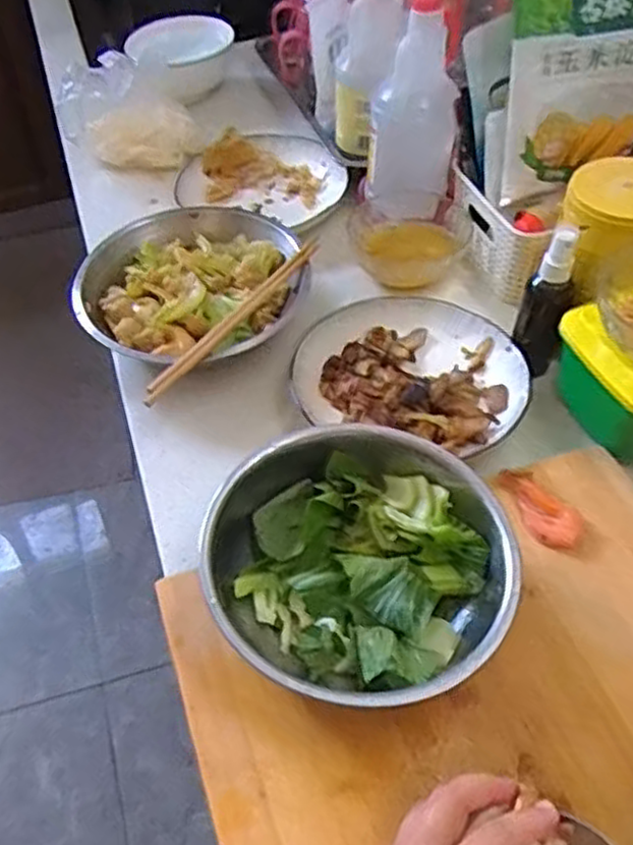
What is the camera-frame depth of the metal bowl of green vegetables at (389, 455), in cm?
49.2
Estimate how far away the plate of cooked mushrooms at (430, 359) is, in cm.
64.7
